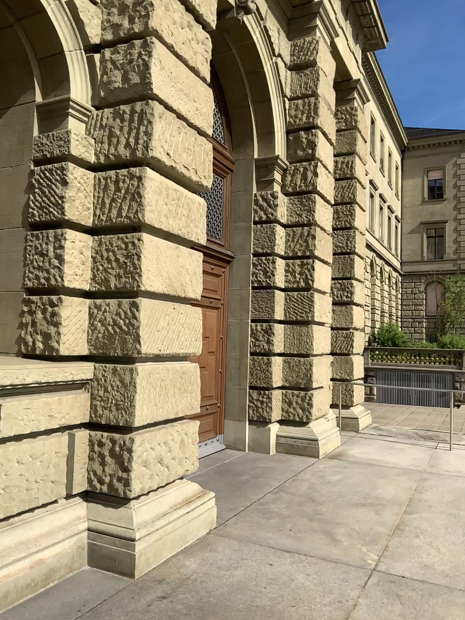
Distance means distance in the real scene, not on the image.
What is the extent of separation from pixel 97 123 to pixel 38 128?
1.55 ft

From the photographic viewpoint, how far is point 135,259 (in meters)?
3.95

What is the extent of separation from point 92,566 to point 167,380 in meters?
1.45

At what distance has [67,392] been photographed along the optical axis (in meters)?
3.77

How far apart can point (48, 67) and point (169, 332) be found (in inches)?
91.3

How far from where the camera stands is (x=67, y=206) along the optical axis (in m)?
4.01

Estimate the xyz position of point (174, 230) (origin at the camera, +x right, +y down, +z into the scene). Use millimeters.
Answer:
(-474, -607, 4262)

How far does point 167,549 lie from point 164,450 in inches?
29.0

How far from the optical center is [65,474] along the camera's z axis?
373 centimetres

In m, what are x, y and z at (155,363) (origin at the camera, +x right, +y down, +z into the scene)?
(-0.60, 0.47, 4.05)

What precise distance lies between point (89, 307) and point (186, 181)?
1345mm

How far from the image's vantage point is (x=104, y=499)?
389 cm

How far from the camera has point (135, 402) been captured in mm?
3807

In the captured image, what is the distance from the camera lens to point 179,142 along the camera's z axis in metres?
4.28

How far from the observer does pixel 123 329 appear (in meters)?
3.94

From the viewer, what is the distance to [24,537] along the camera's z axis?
128 inches

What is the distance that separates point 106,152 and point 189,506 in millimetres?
2927

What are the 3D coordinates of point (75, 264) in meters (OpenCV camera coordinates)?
(-1.20, -0.30, 3.95)
